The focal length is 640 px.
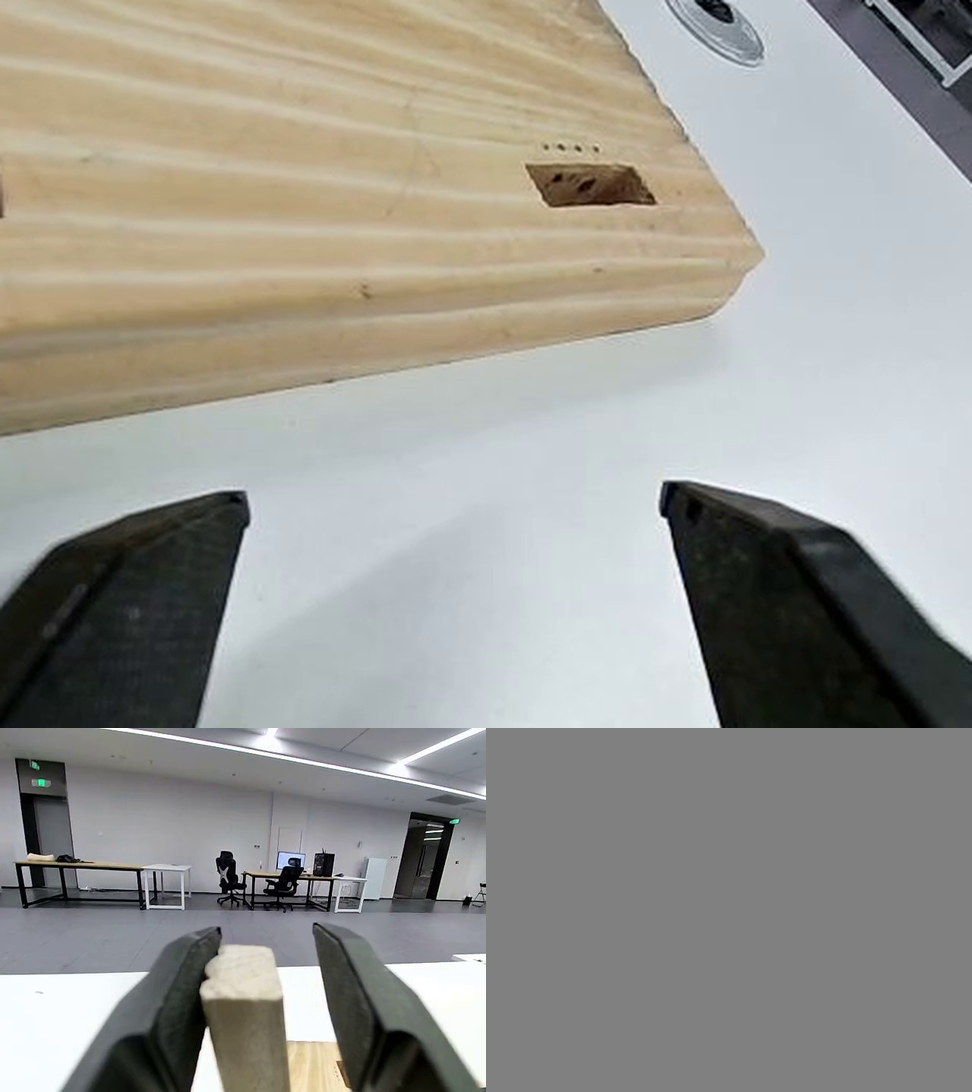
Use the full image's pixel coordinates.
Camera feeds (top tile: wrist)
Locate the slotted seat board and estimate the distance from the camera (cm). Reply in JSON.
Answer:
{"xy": [234, 64], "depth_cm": 13.8}

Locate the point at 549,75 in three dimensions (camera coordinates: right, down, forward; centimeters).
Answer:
(1.8, -8.1, 19.3)

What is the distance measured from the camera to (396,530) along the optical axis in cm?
13.3

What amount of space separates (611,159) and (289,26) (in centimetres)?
8.6

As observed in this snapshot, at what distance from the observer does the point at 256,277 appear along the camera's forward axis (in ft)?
0.369

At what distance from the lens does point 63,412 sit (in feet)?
0.372

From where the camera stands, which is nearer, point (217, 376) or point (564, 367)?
point (217, 376)

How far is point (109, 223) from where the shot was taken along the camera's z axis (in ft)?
0.346

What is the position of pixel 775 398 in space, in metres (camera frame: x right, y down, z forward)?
(0.093, 0.012, 0.206)

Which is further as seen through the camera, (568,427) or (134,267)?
(568,427)

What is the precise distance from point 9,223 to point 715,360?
17.9 centimetres

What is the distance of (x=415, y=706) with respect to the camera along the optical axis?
0.115 metres

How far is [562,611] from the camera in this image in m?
0.139

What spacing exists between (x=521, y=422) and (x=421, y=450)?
0.030 meters

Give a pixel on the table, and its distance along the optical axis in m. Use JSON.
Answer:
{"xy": [441, 403], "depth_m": 0.156}

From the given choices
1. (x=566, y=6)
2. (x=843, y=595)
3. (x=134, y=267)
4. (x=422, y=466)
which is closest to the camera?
(x=843, y=595)

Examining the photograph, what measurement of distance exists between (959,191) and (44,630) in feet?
1.369

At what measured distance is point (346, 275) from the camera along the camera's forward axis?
121mm

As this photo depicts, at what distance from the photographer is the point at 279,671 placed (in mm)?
109
